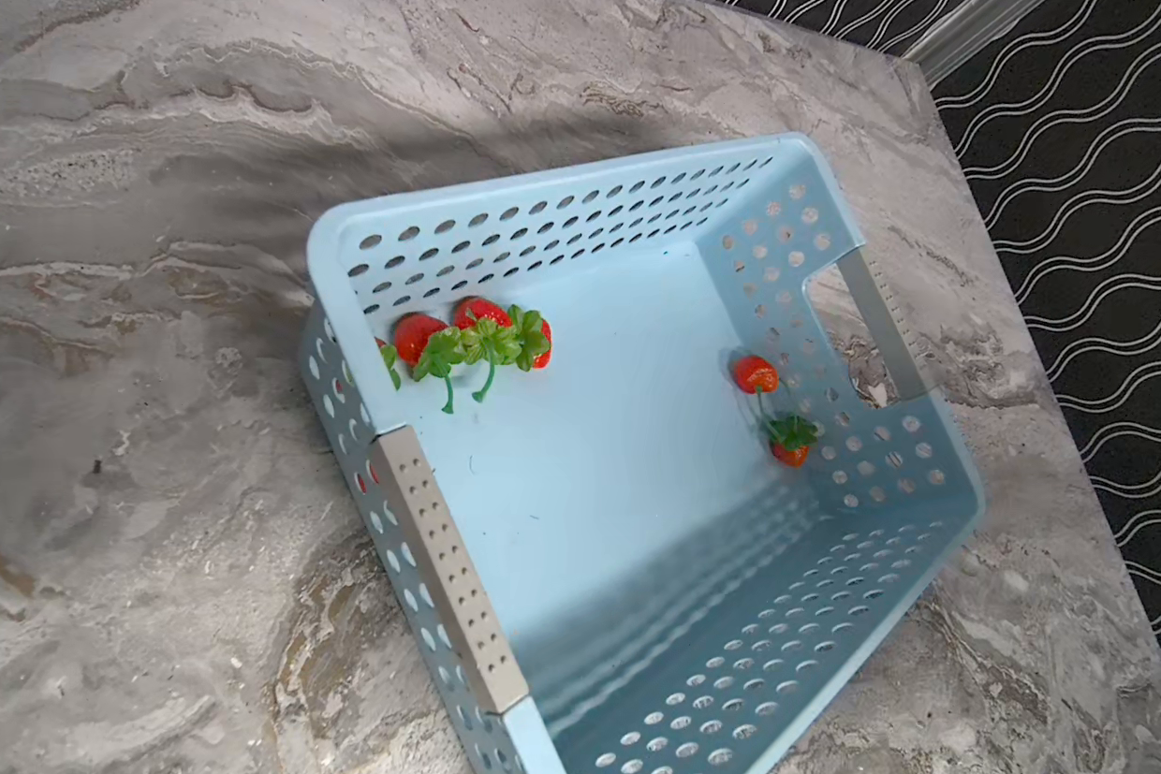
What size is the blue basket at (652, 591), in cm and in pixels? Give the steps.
Actual span ~ 22.0 cm
Edges: (521, 176), (785, 751)
Apparent span = sqrt((785 - 521)**2 + (751 - 176)**2) = 633 px
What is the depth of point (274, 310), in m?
0.26
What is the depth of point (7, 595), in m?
0.20
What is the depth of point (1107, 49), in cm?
58.1
